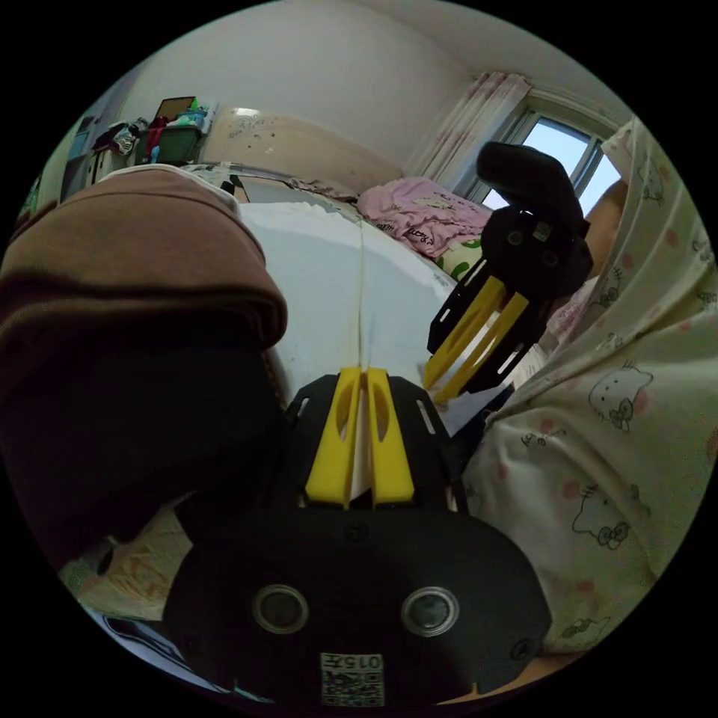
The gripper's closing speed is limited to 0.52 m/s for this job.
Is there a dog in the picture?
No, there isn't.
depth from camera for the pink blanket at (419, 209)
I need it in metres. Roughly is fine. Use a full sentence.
The camera is separated from the pink blanket at (419, 209) by 1.2 m.
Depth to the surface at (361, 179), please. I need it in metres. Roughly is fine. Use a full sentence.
From the viewpoint of this photo, the surface at (361, 179) is 2.2 m away.
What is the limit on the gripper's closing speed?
0.52 m/s
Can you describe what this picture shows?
A fisheye view of a bedroom shows two black grippers with yellow fingers over white material, with brown fabric on the left, cat-patterned fabric on the right, and a bed and window behind.
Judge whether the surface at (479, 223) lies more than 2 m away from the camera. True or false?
false
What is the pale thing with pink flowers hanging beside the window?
It is a curtain.
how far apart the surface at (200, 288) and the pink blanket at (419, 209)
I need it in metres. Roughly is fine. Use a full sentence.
Taking depth into account, the surface at (200, 288) and the pink blanket at (419, 209) are 1.6 m apart.
